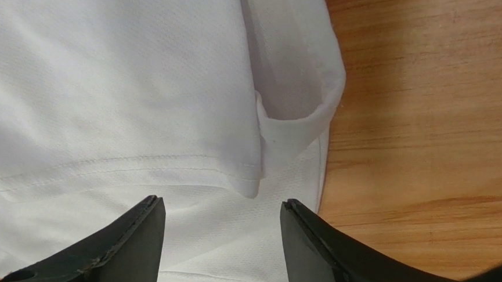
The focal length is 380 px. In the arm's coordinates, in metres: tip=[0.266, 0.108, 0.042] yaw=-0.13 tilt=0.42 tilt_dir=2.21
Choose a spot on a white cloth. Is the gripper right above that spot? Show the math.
White cloth: at (83, 82)
Going straight down, the gripper lands at: (241, 160)
Gap right in the picture ≈ -0.079 m
Gap up in the picture ≈ 0.030 m
Picture right, in the arm's axes = (cos(yaw), sin(yaw)) = (cos(-0.13), sin(-0.13)) = (0.992, -0.130)
Picture up, in the arm's axes = (-sin(yaw), cos(yaw)) = (0.130, 0.992)
Move = gap right × picture right + gap up × picture up = -0.079 × (0.992, -0.130) + 0.030 × (0.130, 0.992) = (-0.074, 0.040) m
New position = tip + move = (0.266, 0.108) + (-0.074, 0.040) = (0.192, 0.148) m
Distance to move = √((-0.074)² + 0.040²) = 0.084 m
Lined up (within 0.02 m)? 0.084 ≥ 0.02, so no
